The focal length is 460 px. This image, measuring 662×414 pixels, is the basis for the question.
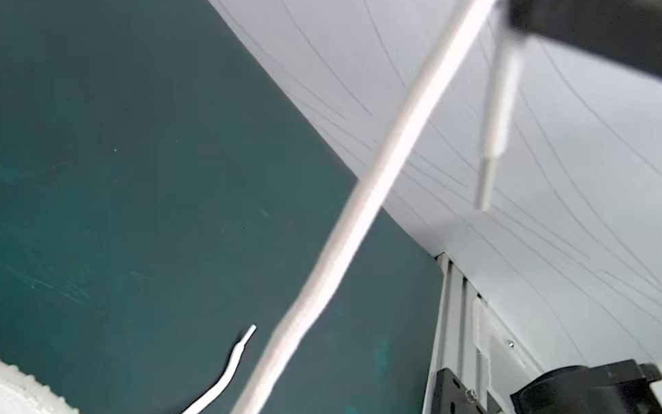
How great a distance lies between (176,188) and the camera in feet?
1.071

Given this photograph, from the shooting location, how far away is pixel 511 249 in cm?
65.5

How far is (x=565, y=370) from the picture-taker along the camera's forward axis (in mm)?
351

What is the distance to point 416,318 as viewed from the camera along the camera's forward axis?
0.499 m

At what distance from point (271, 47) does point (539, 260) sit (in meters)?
0.431

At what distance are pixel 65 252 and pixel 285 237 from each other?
0.201 meters

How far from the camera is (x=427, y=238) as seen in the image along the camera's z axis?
2.203 feet

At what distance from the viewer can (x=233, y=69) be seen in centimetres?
50.6

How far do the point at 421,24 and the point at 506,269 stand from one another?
314 millimetres

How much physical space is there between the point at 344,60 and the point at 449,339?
1.105 feet

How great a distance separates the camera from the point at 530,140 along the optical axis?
0.602 metres

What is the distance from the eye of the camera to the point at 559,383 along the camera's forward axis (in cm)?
34.3

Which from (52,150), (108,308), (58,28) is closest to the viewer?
(108,308)

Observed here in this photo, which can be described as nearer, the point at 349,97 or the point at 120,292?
the point at 120,292

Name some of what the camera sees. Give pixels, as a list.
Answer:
- lace (331, 256)

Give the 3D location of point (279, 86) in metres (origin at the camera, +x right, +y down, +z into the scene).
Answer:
(-0.075, -0.149, 0.632)

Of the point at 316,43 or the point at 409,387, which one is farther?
the point at 316,43

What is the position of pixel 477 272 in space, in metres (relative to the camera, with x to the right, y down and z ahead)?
(0.192, 0.088, 0.677)
